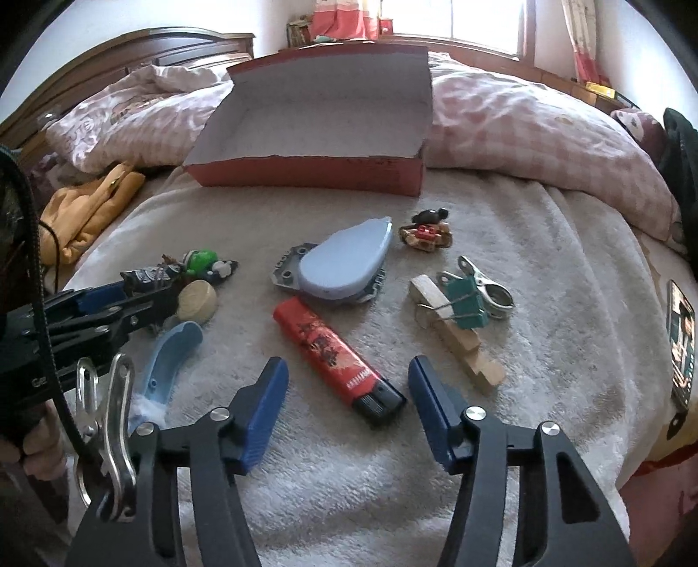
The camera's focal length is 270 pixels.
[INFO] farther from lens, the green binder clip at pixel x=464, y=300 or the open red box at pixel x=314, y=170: the open red box
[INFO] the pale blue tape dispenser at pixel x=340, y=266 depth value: 14cm
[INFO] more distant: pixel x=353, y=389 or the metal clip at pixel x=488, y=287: the metal clip at pixel x=488, y=287
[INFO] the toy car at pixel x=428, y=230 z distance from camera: 18cm
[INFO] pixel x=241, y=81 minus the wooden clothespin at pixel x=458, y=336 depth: 15cm
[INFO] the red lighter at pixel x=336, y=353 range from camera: 12cm
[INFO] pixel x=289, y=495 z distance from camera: 9cm
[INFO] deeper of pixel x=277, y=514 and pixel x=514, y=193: pixel x=514, y=193
